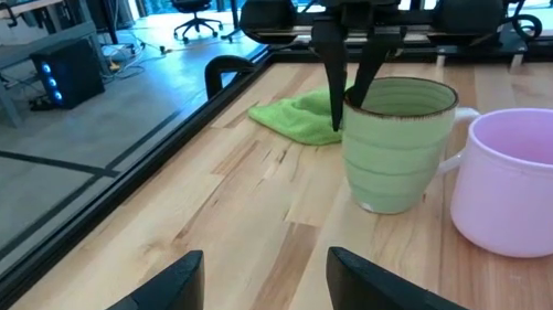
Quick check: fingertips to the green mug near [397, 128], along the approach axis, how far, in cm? 17.7
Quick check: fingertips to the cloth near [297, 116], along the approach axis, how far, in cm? 38.9
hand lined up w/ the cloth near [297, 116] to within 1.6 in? No.
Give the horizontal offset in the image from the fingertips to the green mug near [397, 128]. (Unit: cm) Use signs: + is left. -11.6
